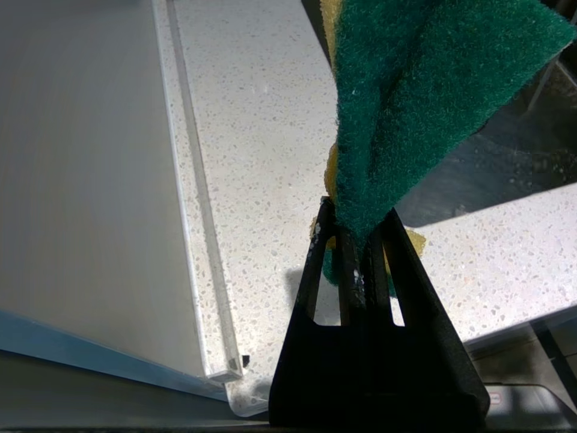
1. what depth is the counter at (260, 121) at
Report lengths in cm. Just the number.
40.7
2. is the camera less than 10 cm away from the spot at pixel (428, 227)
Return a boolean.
False
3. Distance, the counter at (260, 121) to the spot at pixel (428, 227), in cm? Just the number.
19.9
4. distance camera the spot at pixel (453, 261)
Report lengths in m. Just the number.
0.311
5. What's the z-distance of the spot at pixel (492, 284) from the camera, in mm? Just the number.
298
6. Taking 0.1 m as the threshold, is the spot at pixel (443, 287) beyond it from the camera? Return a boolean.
True
